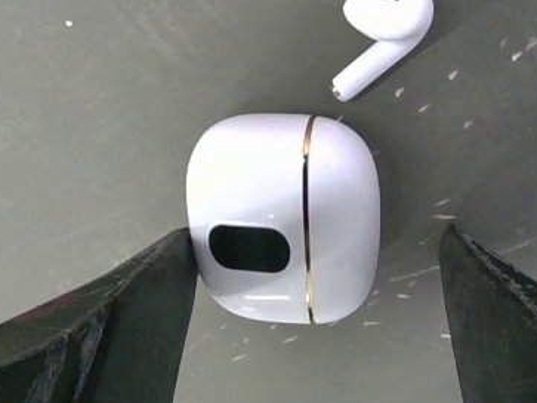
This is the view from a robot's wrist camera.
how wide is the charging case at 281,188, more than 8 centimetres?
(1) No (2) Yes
1
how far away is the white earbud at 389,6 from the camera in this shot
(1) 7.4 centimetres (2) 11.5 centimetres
2
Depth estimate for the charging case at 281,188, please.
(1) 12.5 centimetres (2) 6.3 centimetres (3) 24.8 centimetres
1
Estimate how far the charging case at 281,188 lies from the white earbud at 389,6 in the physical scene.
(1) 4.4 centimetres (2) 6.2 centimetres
1
